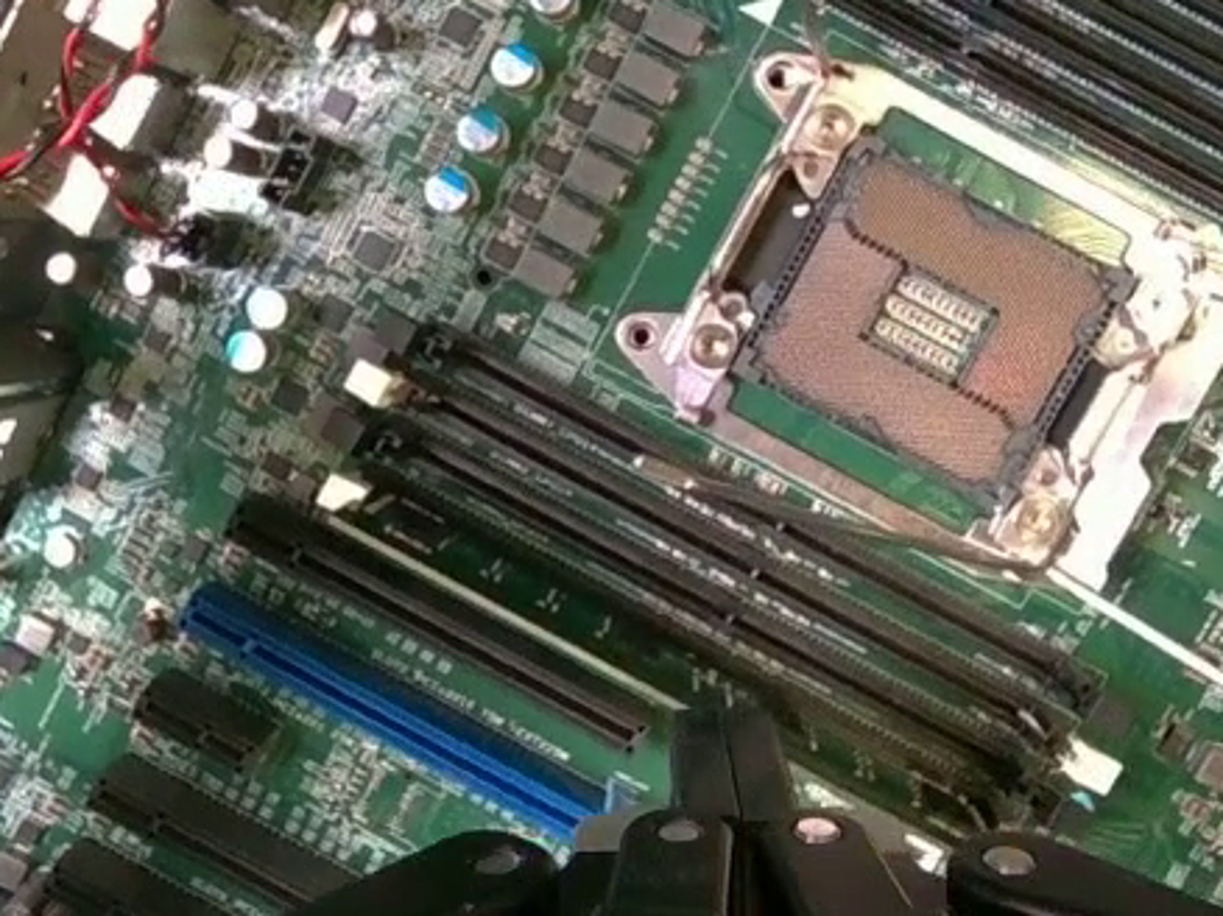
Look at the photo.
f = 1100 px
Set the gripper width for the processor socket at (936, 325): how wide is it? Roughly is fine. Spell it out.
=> Two inches.
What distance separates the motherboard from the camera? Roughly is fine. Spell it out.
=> Eight inches.
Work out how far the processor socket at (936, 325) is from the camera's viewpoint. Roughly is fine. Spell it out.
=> Eight inches.
